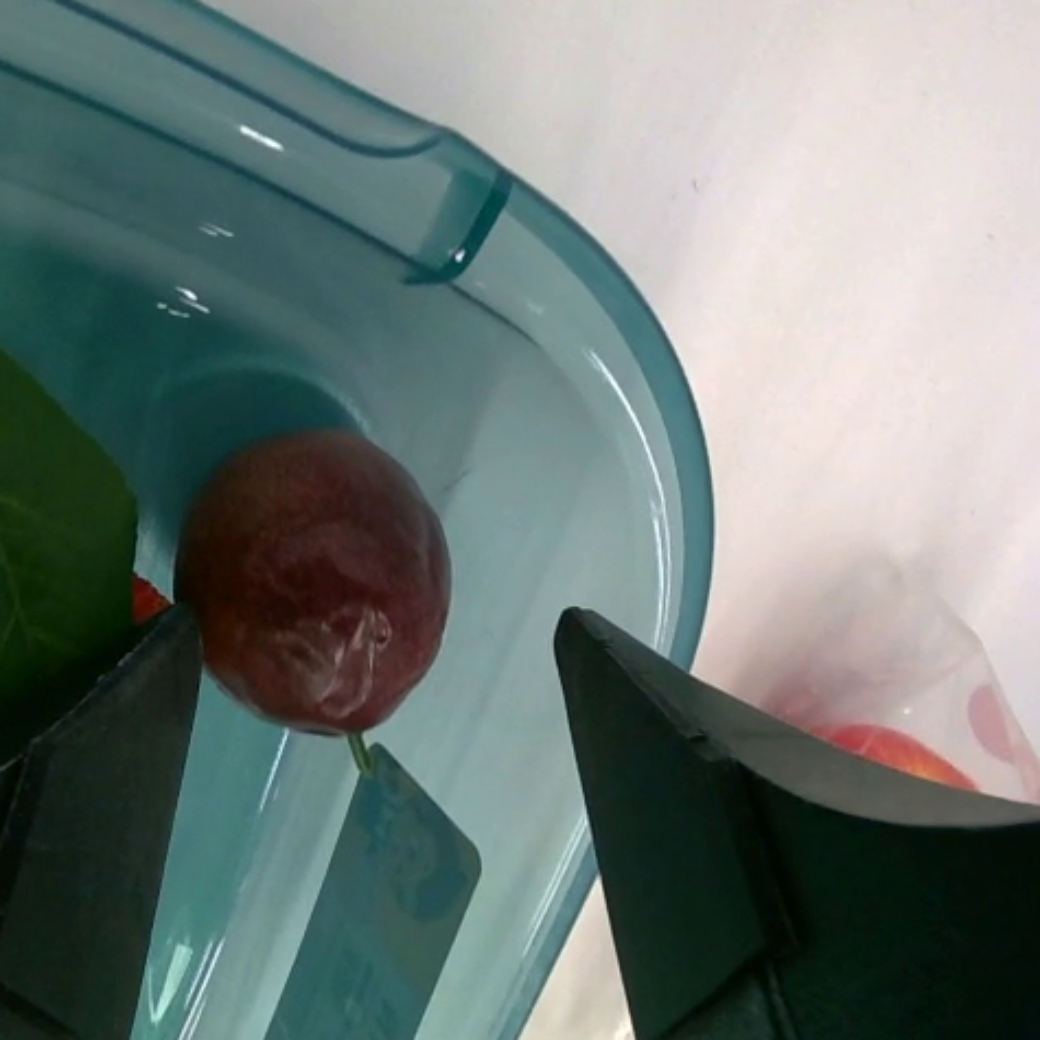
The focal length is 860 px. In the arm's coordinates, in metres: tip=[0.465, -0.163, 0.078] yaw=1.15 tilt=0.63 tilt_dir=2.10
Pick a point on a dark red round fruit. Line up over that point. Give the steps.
Dark red round fruit: pixel (312, 548)
Going straight down, the gripper lands at: (362, 609)
Offset right in the picture ~ -0.007 m
Offset up in the picture ~ 0.011 m
Picture right, in the arm's axes = (cos(yaw), sin(yaw)) = (cos(1.15), sin(1.15)) = (0.408, 0.913)
Picture up, in the arm's axes = (-sin(yaw), cos(yaw)) = (-0.913, 0.408)
Move = offset right * picture right + offset up * picture up = -0.007 * (0.408, 0.913) + 0.011 * (-0.913, 0.408) = (-0.013, -0.002) m
Goal = tip + move = (0.465, -0.163) + (-0.013, -0.002) = (0.452, -0.165) m
Distance to move = sqrt((-0.013)**2 + (-0.002)**2) = 0.013 m
Lined up before the move (within 0.02 m)? 0.013 < 0.02, so yes
